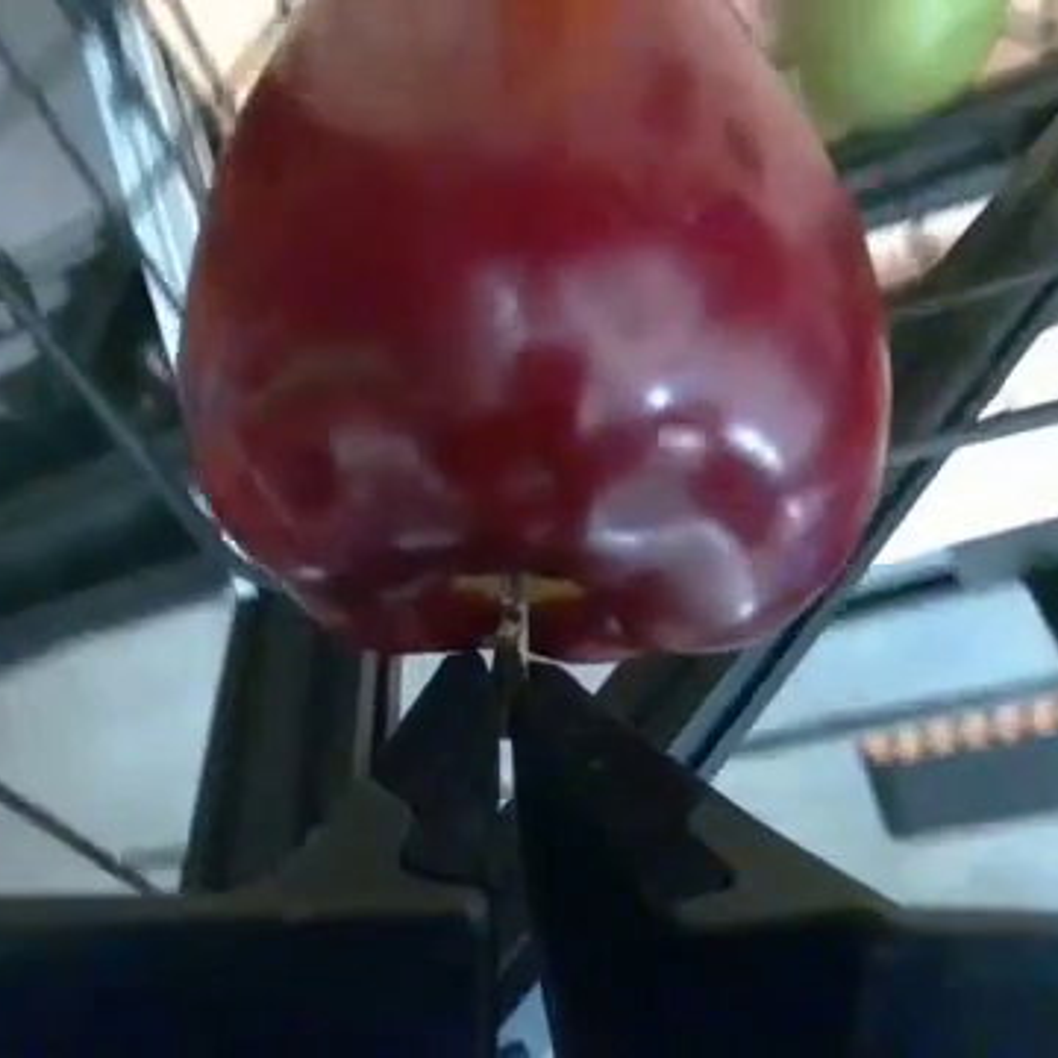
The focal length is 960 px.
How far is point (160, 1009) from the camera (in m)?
0.036
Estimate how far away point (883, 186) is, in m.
0.245
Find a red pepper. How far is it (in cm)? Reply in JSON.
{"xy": [527, 327], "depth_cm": 8.3}
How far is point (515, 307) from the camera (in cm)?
8.2
